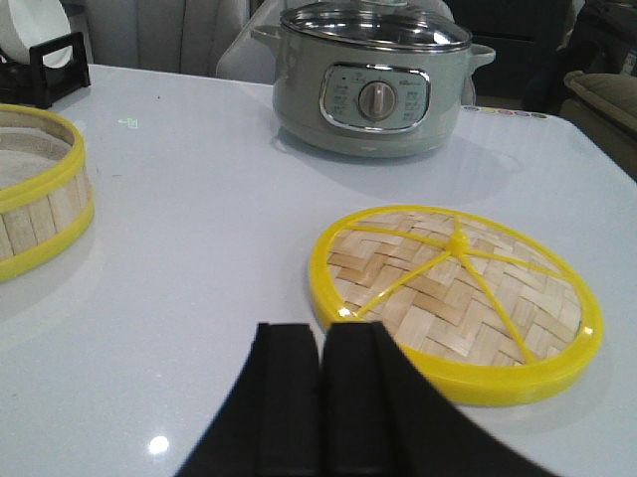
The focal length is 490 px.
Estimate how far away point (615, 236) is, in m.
0.506
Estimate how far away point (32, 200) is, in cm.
36.1
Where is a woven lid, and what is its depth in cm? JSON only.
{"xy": [454, 299], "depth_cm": 33.9}
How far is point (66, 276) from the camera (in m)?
0.374
